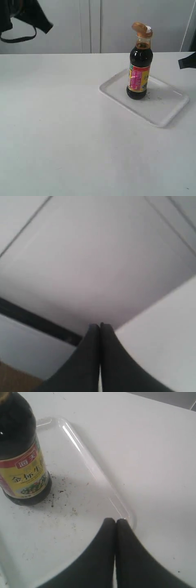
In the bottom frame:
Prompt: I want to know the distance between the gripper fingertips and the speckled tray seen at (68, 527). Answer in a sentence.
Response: The distance from the fingertips to the speckled tray seen at (68, 527) is 8 inches.

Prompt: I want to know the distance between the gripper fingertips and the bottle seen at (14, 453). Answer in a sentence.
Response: The distance from the fingertips to the bottle seen at (14, 453) is 5 inches.

